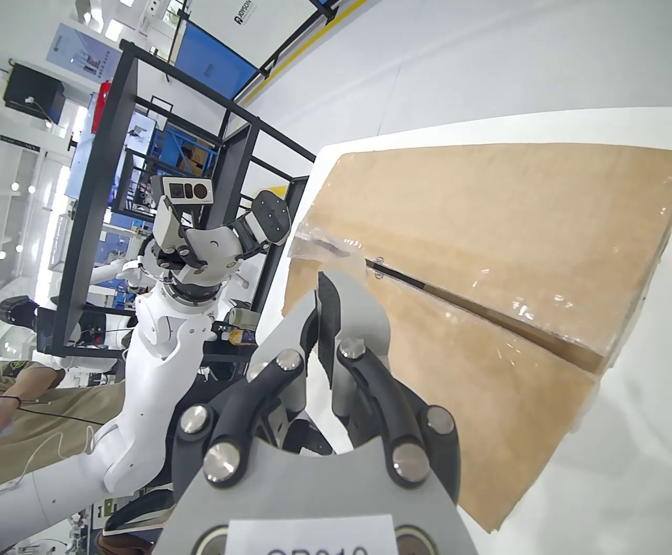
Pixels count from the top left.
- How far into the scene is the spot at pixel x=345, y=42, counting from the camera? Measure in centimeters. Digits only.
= 183.7
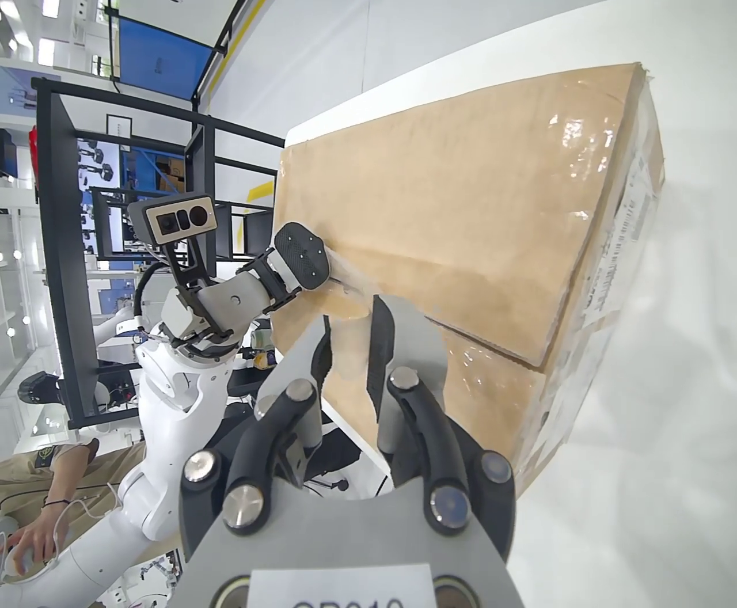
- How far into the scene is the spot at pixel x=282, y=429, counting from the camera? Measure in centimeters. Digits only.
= 7.0
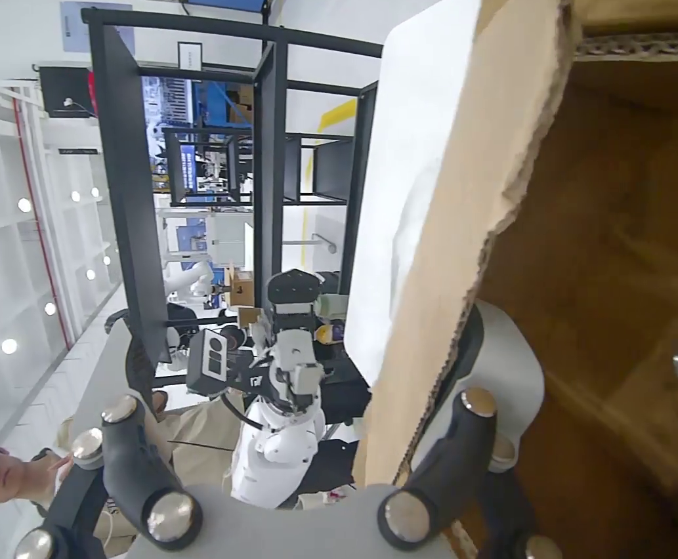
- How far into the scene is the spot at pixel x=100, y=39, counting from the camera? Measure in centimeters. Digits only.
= 50.4
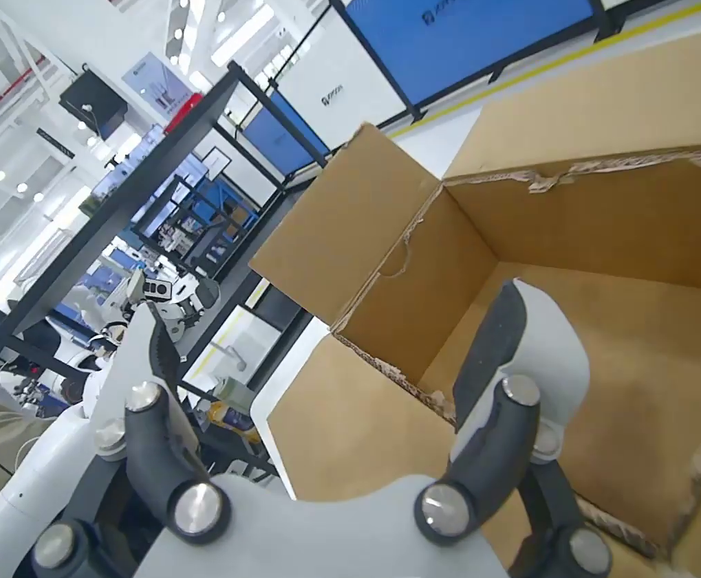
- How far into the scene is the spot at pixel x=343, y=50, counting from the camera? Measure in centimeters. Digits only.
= 256.7
